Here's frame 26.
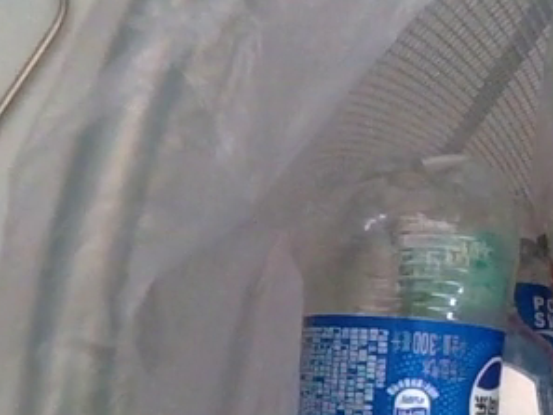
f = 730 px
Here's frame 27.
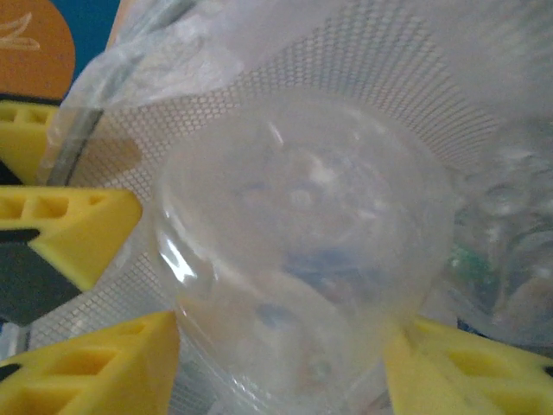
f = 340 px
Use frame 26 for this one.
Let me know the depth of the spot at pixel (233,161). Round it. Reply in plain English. I'd estimate 8 cm.
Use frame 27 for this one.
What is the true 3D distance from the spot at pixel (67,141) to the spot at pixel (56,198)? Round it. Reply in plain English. They're about 3 cm apart.
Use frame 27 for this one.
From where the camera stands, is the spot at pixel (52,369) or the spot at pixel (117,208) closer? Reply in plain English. I'd say the spot at pixel (52,369).
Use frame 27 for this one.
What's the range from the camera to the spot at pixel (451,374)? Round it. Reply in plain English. Approximately 6 cm.
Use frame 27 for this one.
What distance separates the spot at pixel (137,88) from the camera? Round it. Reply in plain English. It's 12 cm away.
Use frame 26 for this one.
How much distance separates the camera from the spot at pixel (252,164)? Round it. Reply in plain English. Roughly 9 cm.
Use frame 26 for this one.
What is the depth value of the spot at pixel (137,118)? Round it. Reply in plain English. Close to 7 cm.
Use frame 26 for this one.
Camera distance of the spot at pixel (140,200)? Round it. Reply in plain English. Approximately 7 cm.
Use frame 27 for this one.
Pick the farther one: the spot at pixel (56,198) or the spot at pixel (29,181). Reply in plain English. That's the spot at pixel (29,181).
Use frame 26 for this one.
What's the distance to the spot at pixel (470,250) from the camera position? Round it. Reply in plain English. 20 cm, roughly.
